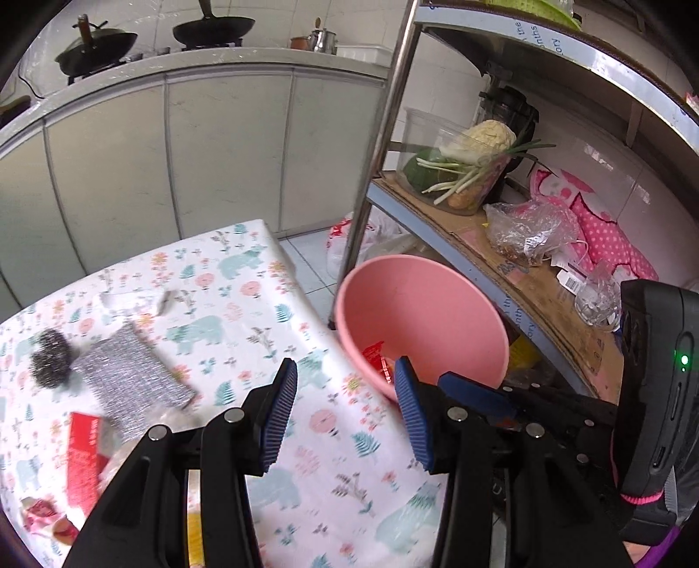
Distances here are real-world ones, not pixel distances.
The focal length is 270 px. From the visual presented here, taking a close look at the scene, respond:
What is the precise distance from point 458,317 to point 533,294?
0.413ft

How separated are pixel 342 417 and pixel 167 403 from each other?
0.157m

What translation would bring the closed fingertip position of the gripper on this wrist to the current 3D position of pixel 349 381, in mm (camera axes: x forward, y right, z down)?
(105, 2, 41)

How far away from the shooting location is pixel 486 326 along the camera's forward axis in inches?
13.53

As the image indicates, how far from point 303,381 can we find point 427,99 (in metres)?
0.943

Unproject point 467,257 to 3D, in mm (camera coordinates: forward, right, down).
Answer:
(391, 188, -62)

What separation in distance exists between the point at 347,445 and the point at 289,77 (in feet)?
3.054

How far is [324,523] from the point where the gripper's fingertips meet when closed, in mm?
139

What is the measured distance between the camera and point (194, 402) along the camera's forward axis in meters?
0.198

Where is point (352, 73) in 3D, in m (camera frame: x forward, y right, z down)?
(0.710, 0.017, -0.791)

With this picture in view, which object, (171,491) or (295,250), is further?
(295,250)

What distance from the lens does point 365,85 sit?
30.49 inches

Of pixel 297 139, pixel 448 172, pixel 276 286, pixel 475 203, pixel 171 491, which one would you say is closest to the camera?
pixel 171 491

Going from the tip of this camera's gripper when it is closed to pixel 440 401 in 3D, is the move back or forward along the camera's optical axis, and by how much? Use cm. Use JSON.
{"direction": "back", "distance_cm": 4.3}

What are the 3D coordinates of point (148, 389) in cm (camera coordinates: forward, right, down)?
(18.5, -18.1, 8.4)

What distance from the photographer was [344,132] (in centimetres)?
89.5

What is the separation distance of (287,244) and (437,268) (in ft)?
2.847

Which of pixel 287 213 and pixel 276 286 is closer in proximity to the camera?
pixel 276 286

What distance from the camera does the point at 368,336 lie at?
0.457 m

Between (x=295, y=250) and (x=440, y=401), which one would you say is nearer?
(x=440, y=401)

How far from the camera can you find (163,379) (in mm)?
196

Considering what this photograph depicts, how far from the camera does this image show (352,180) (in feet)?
3.621

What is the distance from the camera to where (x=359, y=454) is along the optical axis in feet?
0.644

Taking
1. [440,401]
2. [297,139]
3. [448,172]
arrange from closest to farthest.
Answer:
[440,401]
[448,172]
[297,139]

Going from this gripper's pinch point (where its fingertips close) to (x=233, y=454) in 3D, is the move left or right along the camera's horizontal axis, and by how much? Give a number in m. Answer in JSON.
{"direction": "left", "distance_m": 0.031}

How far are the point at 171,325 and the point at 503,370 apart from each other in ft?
1.228

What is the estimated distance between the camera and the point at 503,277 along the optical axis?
356mm
